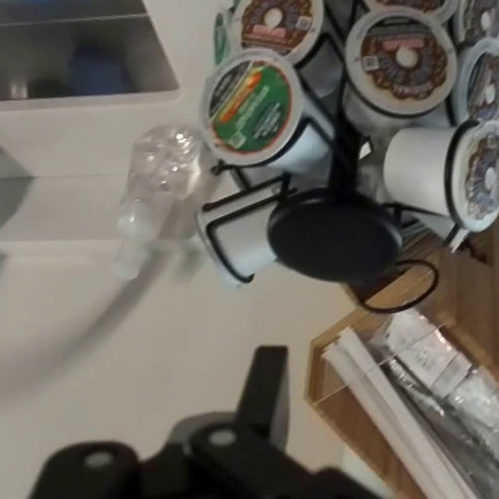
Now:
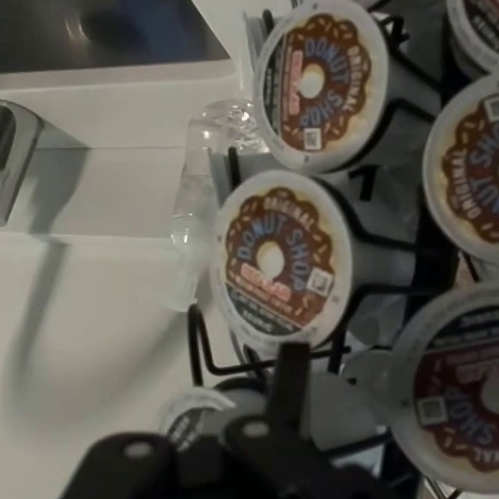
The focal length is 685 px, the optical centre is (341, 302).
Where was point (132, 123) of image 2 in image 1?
[80, 149]
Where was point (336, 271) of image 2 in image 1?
[317, 20]
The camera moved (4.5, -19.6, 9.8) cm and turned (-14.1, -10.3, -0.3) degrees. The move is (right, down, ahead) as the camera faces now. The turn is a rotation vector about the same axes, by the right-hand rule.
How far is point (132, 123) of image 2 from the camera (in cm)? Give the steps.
Same point in image 1: (80, 149)
Lens distortion: small
With the camera's turn undone = (80, 149) rotated by (14.1, 10.3, 0.3) degrees = (199, -30)
Shift in y = -30 - 123 = -153 px
Pixels from centre = -30 - 302 = -332 px
Depth = (focal length × move down - pixels from centre × move ahead) / shift = (685 × (-19.6) - (-332) × 9.8) / (-153) = (-13426 - (-3253.6)) / (-153) = -10172.4 / (-153) = 66.5 cm
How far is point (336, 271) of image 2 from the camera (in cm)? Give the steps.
Same point in image 1: (317, 20)
Lens distortion: small
With the camera's turn undone = (317, 20) rotated by (14.1, 10.3, 0.3) degrees = (450, -209)
Shift in y = -209 - 271 = -480 px
Pixels from centre = -209 - 302 = -511 px
Depth = (focal length × move down - pixels from centre × move ahead) / shift = (685 × (-19.6) - (-511) × 9.8) / (-480) = (-13426 - (-5007.8)) / (-480) = -8418.2 / (-480) = 17.5 cm
